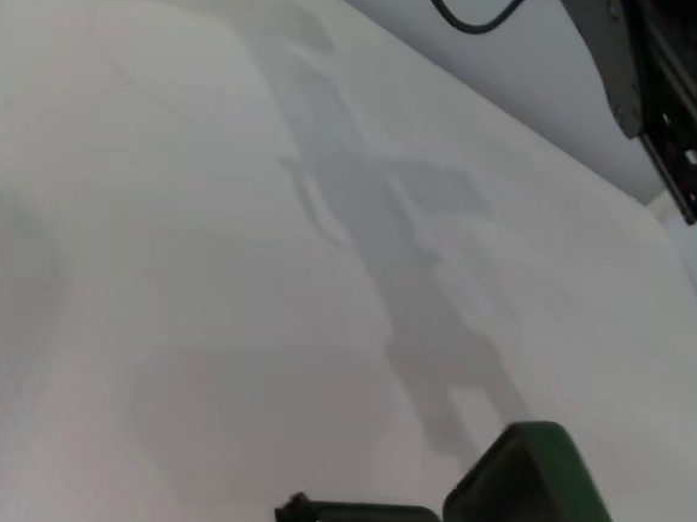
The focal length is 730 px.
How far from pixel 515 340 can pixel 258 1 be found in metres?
0.284

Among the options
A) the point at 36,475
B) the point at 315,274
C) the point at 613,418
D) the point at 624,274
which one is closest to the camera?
the point at 36,475

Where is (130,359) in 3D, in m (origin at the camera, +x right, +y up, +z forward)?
(-0.075, -0.034, 0.257)

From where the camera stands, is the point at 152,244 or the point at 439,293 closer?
the point at 152,244

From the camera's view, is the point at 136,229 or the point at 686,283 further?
the point at 686,283

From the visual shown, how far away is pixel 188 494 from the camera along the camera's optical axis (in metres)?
0.237

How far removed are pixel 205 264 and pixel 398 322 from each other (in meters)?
0.101

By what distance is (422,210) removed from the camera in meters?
0.441

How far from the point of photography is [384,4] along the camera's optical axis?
1.921 feet

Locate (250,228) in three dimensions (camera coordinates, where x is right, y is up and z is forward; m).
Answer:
(-0.045, 0.015, 0.339)

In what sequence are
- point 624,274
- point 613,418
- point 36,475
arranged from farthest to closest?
point 624,274 > point 613,418 > point 36,475

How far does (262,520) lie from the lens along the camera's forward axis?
0.246m

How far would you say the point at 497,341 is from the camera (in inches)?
15.48

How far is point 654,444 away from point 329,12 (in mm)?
375

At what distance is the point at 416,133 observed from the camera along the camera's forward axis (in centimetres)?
50.7

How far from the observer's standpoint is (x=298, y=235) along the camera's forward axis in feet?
1.167

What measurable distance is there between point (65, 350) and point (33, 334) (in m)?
0.011

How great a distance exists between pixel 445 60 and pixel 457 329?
0.313 m

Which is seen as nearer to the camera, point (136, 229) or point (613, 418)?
point (136, 229)

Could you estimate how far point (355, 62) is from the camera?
1.721 ft

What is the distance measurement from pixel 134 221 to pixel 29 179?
4.1 centimetres

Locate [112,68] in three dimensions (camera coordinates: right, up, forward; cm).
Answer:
(-11.4, 9.4, 36.0)

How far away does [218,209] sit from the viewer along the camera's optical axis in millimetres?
336
